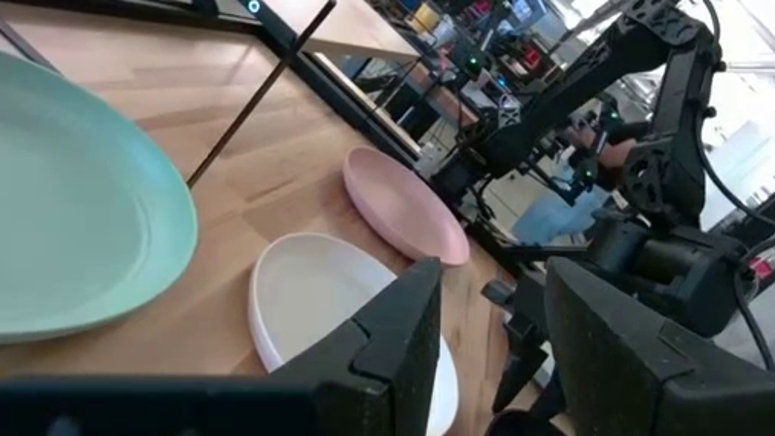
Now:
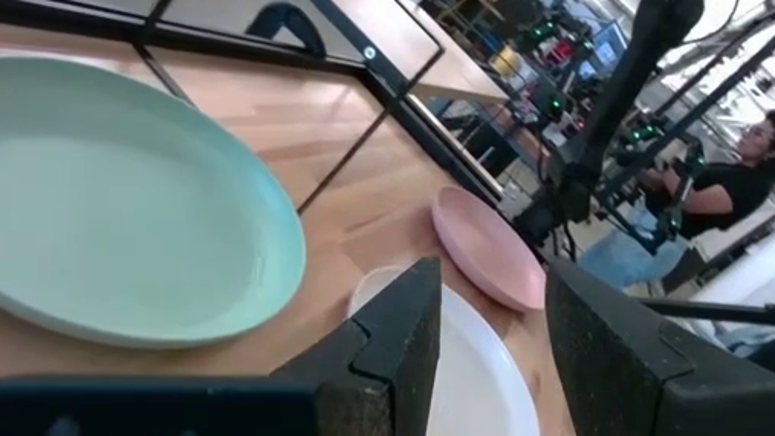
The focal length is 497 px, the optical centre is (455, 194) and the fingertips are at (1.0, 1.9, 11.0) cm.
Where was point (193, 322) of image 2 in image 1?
[66, 307]
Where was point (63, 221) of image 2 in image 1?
out of view
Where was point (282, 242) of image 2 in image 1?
[169, 216]
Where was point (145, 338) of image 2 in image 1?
[14, 332]
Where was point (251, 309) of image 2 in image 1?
[134, 289]
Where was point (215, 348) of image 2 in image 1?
[96, 333]
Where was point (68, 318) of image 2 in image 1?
out of view
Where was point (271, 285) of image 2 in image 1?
[158, 261]
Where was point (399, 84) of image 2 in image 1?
[291, 40]
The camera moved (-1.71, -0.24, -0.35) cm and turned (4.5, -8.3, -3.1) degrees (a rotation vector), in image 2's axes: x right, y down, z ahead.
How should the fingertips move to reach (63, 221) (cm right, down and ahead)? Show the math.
Match in image 1: out of view, so can't triangulate
Estimated depth ≈ 25.4 cm
Right of the camera ≈ -20.4 cm
Down from the camera ≈ 1.4 cm
Offset = (right, down, depth) − fingertips = (-20.4, 1.4, 25.4) − (1.0, 1.9, 11.0) = (-21.4, -0.5, 14.4) cm
Would closing now pinch that exact spot? no
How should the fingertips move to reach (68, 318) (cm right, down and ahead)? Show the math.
Match in image 1: out of view, so can't triangulate
Estimated depth ≈ 20.1 cm
Right of the camera ≈ -15.9 cm
Down from the camera ≈ 5.1 cm
Offset = (right, down, depth) − fingertips = (-15.9, 5.1, 20.1) − (1.0, 1.9, 11.0) = (-16.9, 3.2, 9.1) cm
Would closing now pinch that exact spot? no
